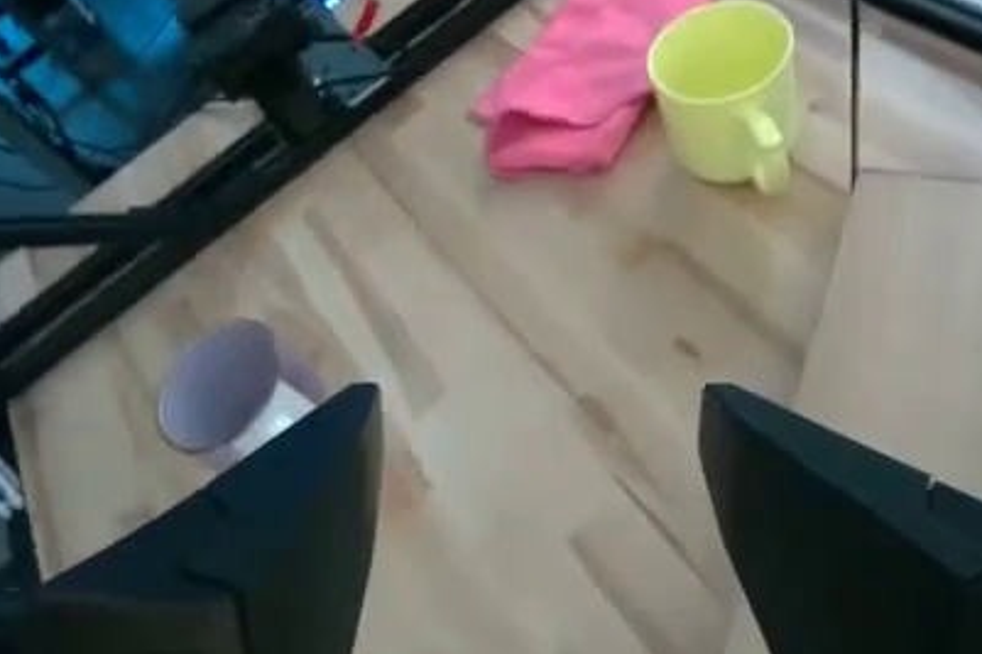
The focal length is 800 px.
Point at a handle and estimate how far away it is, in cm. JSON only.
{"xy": [770, 162], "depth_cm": 48.7}
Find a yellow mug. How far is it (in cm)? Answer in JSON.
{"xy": [721, 55], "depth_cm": 51.2}
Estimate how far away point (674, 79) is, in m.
0.512
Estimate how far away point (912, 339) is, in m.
0.394
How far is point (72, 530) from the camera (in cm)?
58.6
